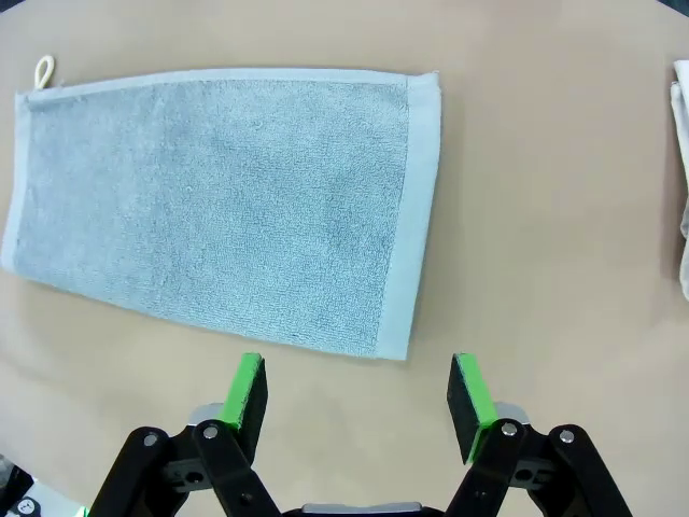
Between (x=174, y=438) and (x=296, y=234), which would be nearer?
(x=174, y=438)

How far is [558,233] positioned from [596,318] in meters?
0.068

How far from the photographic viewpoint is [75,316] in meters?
0.283

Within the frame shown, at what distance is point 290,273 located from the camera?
0.810 ft

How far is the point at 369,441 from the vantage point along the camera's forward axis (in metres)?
0.267

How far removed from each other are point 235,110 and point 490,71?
0.531 ft

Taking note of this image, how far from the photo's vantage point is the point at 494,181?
0.725 ft

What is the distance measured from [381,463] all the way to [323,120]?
246mm

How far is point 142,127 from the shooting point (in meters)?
0.240

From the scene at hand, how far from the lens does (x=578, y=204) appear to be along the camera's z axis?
8.49 inches

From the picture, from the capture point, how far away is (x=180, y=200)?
0.247 metres

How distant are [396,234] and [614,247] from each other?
0.487 feet

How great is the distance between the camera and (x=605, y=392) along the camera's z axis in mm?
237

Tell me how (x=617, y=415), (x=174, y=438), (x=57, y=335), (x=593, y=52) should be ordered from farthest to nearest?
(x=57, y=335), (x=617, y=415), (x=593, y=52), (x=174, y=438)

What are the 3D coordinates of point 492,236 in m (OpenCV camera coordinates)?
(0.089, -0.019, 0.228)

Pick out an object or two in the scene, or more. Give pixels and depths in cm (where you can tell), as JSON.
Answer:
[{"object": "white towel", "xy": [685, 116]}, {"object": "pale blue-grey towel", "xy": [215, 206], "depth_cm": 24.4}]

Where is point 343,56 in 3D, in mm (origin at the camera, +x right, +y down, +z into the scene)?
(-2, -129, 217)

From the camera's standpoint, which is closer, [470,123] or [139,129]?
[470,123]
